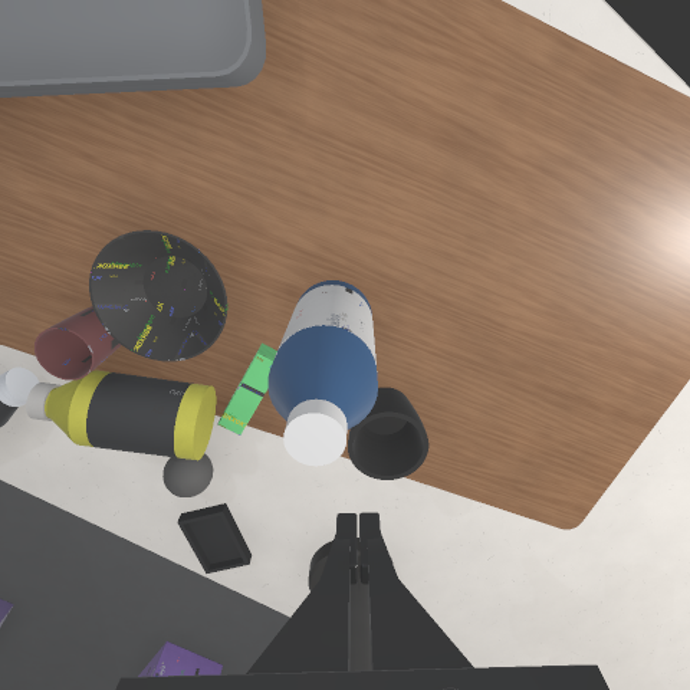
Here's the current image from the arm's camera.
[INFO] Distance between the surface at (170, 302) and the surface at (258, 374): 9.2 cm
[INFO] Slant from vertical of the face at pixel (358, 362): 28 deg
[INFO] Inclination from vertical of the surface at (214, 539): 90 deg
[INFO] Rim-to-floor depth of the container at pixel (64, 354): 5.4 cm
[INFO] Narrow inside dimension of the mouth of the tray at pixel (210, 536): 4.0 cm
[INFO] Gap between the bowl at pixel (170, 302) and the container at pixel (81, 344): 0.5 cm
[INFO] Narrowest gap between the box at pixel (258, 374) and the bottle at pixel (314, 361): 2.1 cm
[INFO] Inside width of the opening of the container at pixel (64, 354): 3.9 cm
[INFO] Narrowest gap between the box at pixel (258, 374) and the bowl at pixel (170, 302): 3.4 cm
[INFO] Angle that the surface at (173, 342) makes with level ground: 55 deg
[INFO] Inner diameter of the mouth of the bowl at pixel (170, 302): 9.7 cm
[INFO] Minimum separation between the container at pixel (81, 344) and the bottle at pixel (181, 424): 0.7 cm
